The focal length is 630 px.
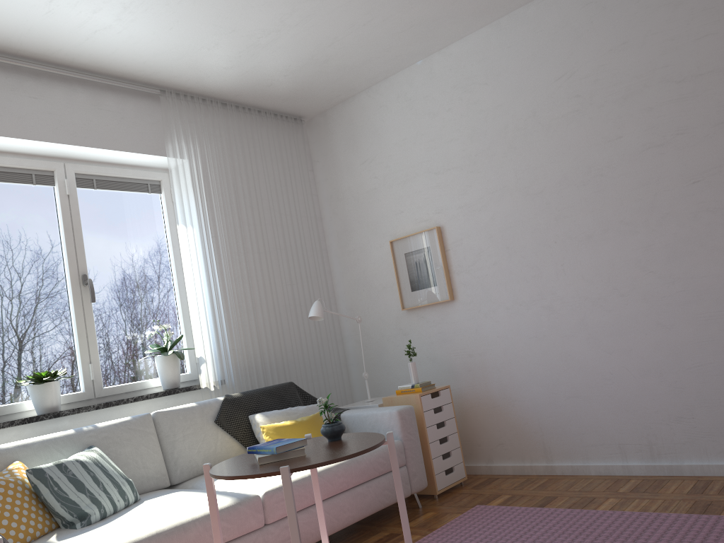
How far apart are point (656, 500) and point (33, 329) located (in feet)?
11.3

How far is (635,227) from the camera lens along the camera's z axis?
139 inches

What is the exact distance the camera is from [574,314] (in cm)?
380

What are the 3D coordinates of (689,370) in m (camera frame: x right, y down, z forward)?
(1.77, 0.48, 3.39)

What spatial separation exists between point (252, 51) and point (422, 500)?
2969 millimetres

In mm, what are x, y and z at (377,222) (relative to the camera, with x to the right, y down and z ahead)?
(116, -458, 4774)

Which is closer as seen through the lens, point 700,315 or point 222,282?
point 700,315

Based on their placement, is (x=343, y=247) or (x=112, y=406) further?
(x=343, y=247)

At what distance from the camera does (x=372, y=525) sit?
3.51 meters

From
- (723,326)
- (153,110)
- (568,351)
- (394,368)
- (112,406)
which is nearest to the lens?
(723,326)

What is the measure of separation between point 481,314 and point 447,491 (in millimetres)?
1161

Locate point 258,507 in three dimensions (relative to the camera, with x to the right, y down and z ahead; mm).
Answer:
(-461, 1001, 2790)

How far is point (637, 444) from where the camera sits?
11.8ft

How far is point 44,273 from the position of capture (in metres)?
3.67

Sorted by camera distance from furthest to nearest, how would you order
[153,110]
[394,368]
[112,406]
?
[394,368] → [153,110] → [112,406]

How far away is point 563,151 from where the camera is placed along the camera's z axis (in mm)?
3796

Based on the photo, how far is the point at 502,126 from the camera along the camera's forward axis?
13.3ft

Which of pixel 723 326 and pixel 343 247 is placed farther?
pixel 343 247

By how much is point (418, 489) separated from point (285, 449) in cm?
177

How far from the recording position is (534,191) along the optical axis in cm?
393

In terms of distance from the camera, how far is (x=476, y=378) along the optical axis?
168 inches

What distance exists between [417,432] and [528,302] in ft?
3.57

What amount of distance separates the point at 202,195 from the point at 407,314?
1.68m
